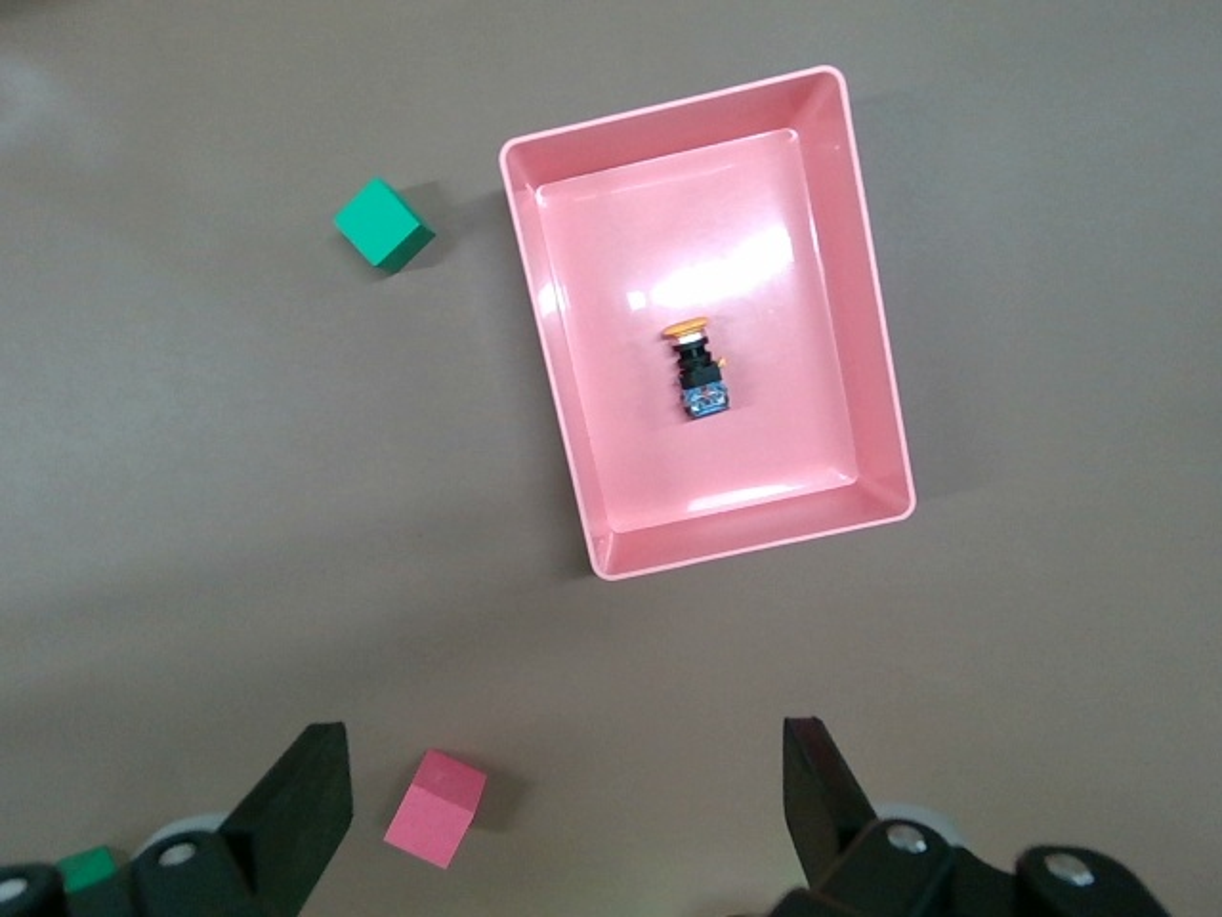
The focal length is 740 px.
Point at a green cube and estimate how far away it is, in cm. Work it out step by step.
Location: (379, 220)
Edge pixels: (355, 199), (413, 257)
Span in pixels = √((413 − 355)² + (257 − 199)²) = 82 px
Physical span ≈ 6.1 cm
Depth = focal length × physical span / span in pixels = 740 × 6.1 / 82 = 55.0 cm
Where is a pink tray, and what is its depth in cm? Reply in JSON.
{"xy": [715, 205], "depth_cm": 60.3}
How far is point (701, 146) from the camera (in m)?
0.59
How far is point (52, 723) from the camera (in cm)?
68.3
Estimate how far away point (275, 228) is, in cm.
61.1
